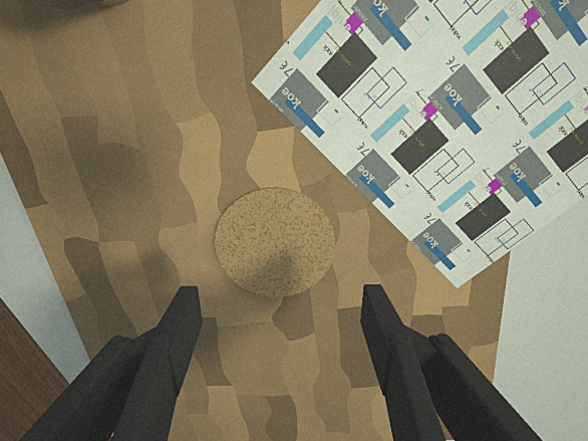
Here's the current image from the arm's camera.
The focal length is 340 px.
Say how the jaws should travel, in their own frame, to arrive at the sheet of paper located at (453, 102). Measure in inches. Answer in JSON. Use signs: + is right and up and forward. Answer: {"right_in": 4.1, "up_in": 3.3, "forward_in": 3.5}
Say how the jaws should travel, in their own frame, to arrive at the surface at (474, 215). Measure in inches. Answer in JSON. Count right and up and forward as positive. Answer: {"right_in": 5.2, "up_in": 0.4, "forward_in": 3.4}
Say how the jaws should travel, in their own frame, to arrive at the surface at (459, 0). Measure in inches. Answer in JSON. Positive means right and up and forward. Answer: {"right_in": 3.9, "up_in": 5.4, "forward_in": 3.6}
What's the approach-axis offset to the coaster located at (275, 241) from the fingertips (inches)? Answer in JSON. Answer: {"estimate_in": 3.4}
